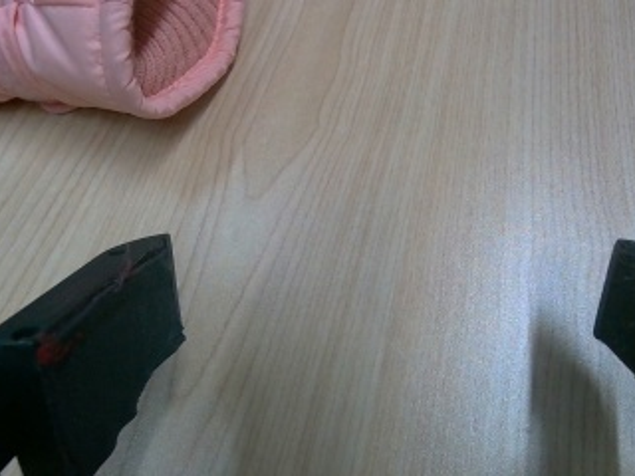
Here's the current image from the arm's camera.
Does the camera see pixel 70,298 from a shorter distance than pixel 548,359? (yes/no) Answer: Yes
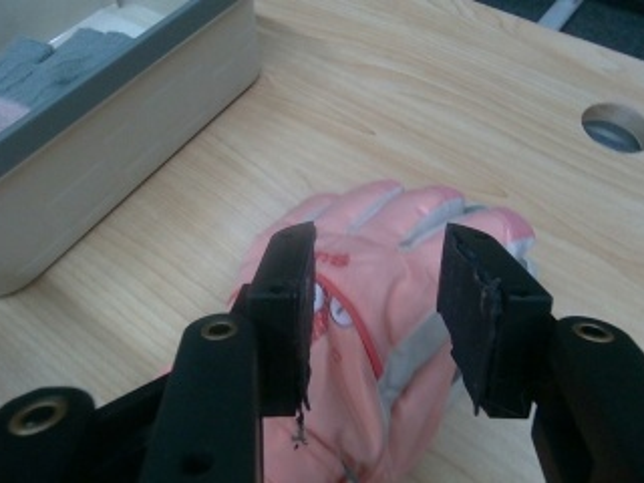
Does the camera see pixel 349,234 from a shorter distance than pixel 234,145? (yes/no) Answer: Yes
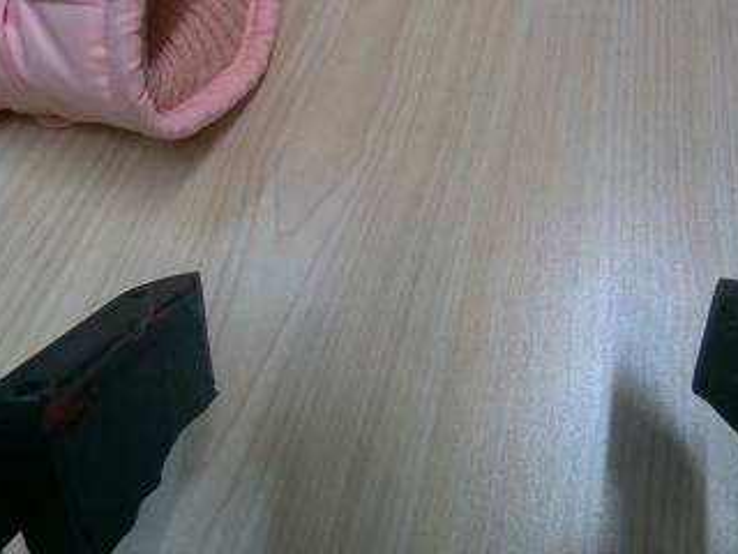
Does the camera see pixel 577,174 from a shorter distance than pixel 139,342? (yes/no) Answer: No
